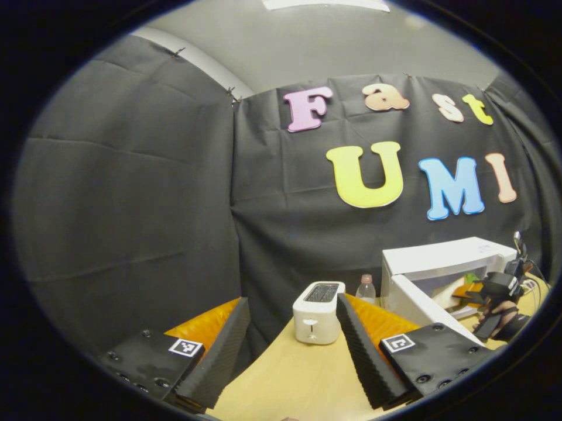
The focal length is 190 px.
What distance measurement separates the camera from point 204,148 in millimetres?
814

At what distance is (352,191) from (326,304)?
1.775 feet

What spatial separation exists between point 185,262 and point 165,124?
0.652 metres

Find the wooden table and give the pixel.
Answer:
(295, 380)

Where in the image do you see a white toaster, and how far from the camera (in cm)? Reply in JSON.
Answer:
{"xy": [317, 312], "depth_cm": 42.5}

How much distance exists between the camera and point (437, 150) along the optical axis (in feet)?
2.090

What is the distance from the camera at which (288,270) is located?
2.798ft

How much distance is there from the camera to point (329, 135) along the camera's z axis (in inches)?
33.75

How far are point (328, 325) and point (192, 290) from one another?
500 mm

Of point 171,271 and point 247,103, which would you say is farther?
point 247,103

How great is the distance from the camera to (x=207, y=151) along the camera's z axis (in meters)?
0.828

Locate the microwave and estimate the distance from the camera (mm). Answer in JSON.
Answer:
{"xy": [445, 260], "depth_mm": 358}

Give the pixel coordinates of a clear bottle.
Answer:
(364, 289)

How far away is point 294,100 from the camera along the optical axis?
38.56 inches

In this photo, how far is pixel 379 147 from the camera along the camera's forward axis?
74.9 centimetres

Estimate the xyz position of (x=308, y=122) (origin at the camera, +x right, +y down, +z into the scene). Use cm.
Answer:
(14.5, -55.5, 92.4)

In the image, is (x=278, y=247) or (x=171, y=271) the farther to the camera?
(x=278, y=247)

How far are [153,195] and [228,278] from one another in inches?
20.20

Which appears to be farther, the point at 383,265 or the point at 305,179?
the point at 305,179

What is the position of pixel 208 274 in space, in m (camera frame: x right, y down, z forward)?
(-0.300, 0.296, 0.688)

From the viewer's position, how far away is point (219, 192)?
0.866 metres
